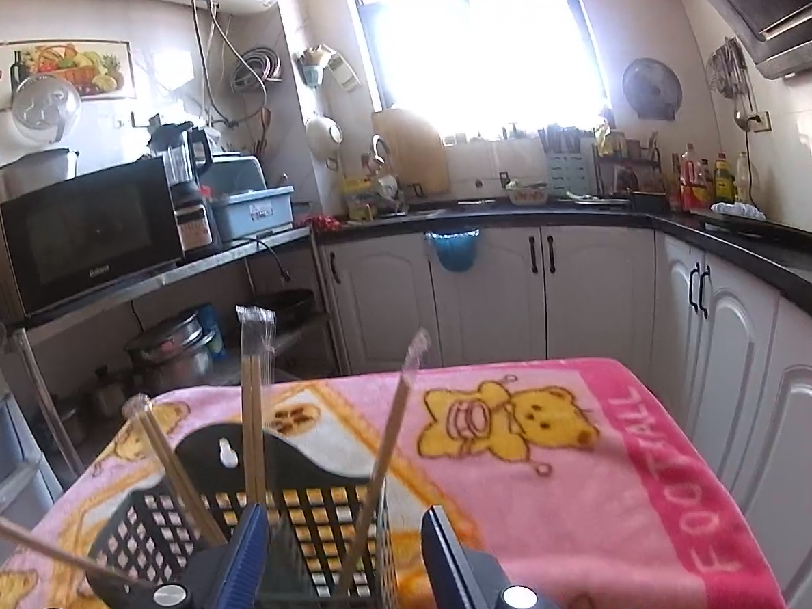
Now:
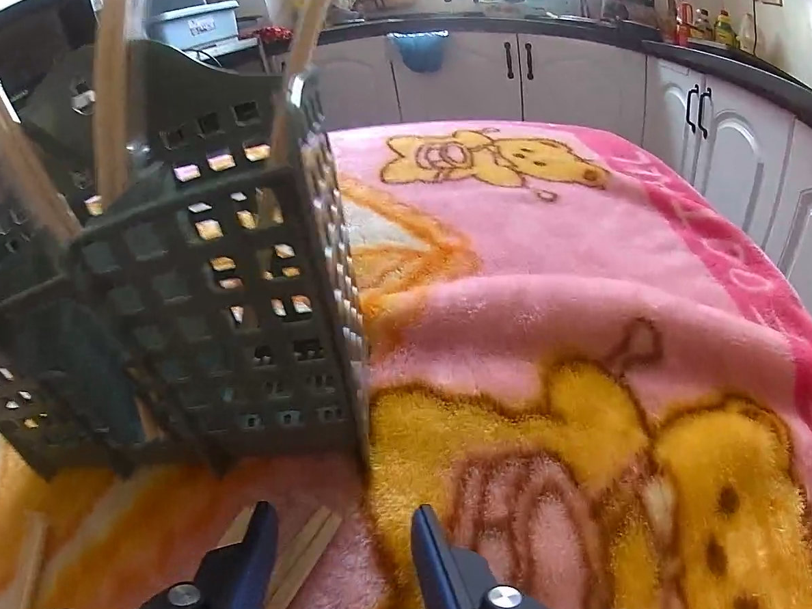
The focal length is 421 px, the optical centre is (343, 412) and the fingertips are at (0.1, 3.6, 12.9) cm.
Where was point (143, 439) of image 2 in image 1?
out of view
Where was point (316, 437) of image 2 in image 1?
out of view
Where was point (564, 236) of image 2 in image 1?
[549, 518]
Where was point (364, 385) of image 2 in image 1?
out of view
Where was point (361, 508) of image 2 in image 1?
out of view
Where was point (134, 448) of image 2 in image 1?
out of view
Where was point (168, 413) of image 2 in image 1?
out of view
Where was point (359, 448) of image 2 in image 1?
out of view
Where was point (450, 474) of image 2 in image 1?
out of view
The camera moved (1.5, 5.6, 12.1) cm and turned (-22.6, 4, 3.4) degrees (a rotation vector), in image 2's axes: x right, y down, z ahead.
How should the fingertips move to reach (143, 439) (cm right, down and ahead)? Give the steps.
In image 1: out of view, so can't triangulate
Estimated depth ≈ 15.6 cm
Right of the camera ≈ -8.1 cm
Down from the camera ≈ 1.1 cm
From the fingertips = (right, down, depth) - fingertips = (-8.1, 1.1, 15.6) - (0.1, 3.6, 12.9) = (-8.2, -2.5, 2.7) cm
Between the fingers? no
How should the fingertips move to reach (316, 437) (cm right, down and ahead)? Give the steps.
In image 1: out of view, so can't triangulate
Estimated depth ≈ 14.7 cm
Right of the camera = (x - centre x) * depth / focal length = (316 - 343) * 14.7 / 421 = -0.9 cm
Down from the camera = (y - centre y) * depth / focal length = (437 - 412) * 14.7 / 421 = 0.9 cm
From the fingertips = (right, down, depth) - fingertips = (-0.9, 0.9, 14.7) - (0.1, 3.6, 12.9) = (-1.0, -2.7, 1.8) cm
Between the fingers? no
